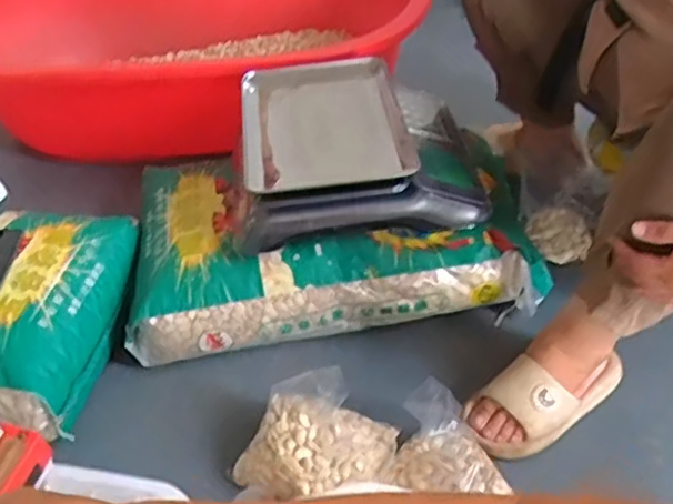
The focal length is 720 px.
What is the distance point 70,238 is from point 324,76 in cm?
46.2

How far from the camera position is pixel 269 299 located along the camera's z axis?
1010 millimetres

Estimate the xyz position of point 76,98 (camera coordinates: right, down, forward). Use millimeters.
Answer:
(-489, -289, 1351)

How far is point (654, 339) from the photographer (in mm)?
1026

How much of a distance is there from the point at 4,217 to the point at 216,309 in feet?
1.257

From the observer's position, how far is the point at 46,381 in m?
0.912

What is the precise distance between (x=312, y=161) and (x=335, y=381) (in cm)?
31.9

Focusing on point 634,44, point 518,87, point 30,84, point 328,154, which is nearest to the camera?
point 634,44

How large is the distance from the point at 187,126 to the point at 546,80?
25.30 inches

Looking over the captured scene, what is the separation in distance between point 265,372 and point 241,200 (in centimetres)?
26.5

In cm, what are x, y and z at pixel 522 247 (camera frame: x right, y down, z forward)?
(27.5, -0.7, 106.5)

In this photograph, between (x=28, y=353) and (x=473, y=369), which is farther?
(x=473, y=369)

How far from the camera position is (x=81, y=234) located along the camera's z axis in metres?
1.078

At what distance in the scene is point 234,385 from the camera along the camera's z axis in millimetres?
1024

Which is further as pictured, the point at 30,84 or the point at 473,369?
the point at 30,84

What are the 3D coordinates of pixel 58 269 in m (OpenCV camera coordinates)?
(-0.392, 0.024, 1.015)

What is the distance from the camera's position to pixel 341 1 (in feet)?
5.321

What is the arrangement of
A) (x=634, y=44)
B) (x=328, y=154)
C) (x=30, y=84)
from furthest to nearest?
1. (x=30, y=84)
2. (x=328, y=154)
3. (x=634, y=44)

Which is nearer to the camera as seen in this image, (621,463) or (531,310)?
(621,463)

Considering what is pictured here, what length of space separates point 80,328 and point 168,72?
1.676 ft

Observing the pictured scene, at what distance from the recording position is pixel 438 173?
1056 millimetres

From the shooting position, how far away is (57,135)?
1.418m

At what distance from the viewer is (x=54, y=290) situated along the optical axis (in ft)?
3.251
